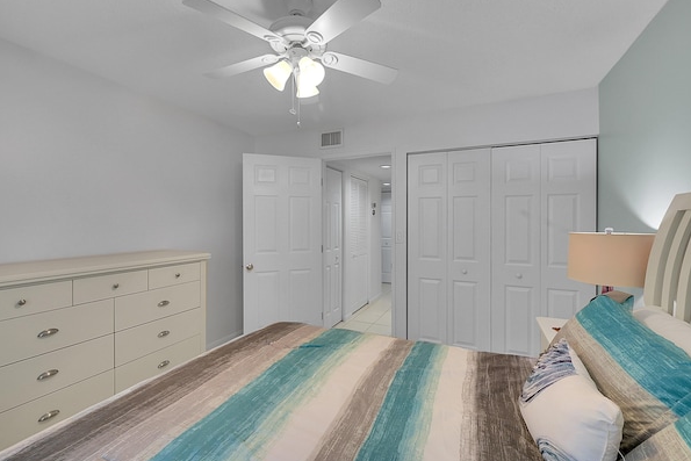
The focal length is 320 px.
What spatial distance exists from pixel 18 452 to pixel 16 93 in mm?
2079

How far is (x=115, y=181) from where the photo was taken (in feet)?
8.10

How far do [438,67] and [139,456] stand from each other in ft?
7.94

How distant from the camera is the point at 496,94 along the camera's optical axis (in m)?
2.57

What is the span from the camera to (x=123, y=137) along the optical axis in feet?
8.27

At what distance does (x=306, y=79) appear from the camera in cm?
160

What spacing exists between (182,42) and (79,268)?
1.38m

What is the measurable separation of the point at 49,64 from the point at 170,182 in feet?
3.56

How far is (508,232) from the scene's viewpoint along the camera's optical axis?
2.78 metres

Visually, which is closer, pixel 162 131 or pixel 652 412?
pixel 652 412

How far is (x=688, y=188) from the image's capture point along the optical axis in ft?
4.41

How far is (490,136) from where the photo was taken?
2.77m

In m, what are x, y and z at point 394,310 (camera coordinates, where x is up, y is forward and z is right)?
(-0.80, 3.23, 0.49)

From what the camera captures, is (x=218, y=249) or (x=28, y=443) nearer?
(x=28, y=443)

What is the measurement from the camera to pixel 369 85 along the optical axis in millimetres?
2426

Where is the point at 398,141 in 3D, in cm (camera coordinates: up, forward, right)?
(88, 313, 53)

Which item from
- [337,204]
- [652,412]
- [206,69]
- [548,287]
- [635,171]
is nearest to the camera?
[652,412]

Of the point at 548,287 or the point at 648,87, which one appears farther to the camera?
the point at 548,287

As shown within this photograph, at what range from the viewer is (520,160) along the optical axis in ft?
8.93

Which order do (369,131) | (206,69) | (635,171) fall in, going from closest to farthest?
(635,171) < (206,69) < (369,131)

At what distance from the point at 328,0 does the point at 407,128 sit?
1737 mm

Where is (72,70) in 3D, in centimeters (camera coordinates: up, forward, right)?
(109, 219, -184)

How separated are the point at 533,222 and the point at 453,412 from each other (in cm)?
214
